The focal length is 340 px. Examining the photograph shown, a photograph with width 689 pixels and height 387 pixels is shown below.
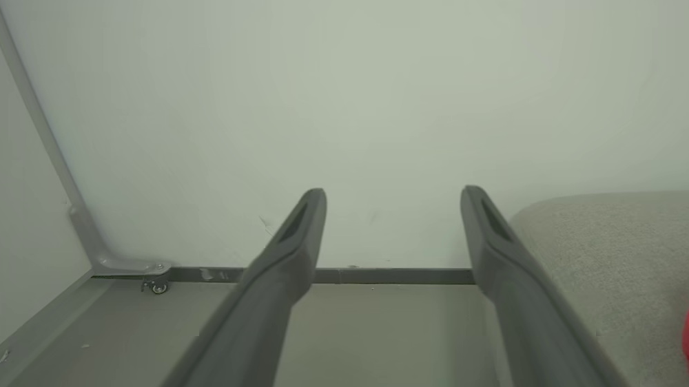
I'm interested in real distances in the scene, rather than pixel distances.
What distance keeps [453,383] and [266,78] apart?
710 mm

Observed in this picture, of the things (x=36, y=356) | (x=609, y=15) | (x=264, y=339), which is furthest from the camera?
(x=36, y=356)

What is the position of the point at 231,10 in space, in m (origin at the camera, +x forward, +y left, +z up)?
(0.680, 0.211, 0.343)

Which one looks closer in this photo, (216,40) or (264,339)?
(264,339)

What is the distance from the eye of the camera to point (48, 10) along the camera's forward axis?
0.77 meters

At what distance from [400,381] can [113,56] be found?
2.959 ft

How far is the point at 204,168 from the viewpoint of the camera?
2.783 feet

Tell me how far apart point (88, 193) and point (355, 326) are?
0.78 m

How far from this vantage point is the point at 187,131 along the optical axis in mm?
814

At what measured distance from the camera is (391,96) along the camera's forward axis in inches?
26.71

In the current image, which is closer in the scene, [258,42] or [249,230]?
[258,42]

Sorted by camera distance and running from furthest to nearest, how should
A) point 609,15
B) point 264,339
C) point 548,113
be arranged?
1. point 548,113
2. point 609,15
3. point 264,339

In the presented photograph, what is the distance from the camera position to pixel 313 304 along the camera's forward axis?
0.87 metres

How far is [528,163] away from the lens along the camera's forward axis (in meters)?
0.67

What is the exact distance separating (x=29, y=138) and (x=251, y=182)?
0.54m

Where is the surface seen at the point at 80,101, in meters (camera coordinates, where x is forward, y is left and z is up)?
(0.840, 0.605, 0.211)

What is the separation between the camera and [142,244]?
99.6 centimetres

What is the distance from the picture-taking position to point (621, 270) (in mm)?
317

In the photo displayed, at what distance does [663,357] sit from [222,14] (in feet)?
2.66

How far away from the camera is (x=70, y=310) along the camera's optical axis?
35.80 inches

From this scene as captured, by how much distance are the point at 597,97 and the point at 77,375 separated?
3.948 ft

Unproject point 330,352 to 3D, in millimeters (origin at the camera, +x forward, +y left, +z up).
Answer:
(727, 31, -345)
